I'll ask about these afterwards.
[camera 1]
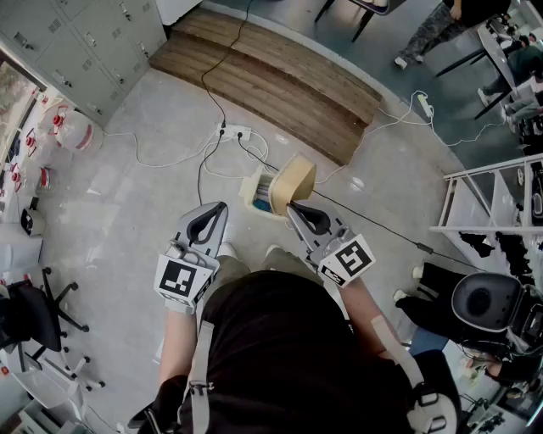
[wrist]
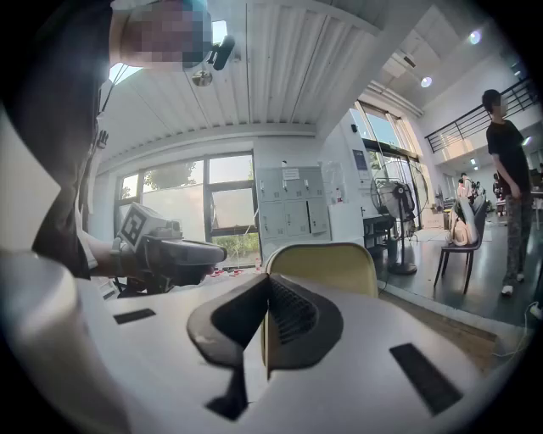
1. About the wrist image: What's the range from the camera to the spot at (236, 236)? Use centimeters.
It's 223 cm away.
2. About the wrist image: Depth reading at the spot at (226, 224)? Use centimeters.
Estimated at 225 cm.
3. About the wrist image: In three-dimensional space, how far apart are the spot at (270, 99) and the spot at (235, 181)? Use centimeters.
Roughly 152 cm in a straight line.
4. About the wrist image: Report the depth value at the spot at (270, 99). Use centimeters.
The spot at (270, 99) sits about 163 cm away.
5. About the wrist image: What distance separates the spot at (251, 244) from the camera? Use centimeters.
The spot at (251, 244) sits about 223 cm away.
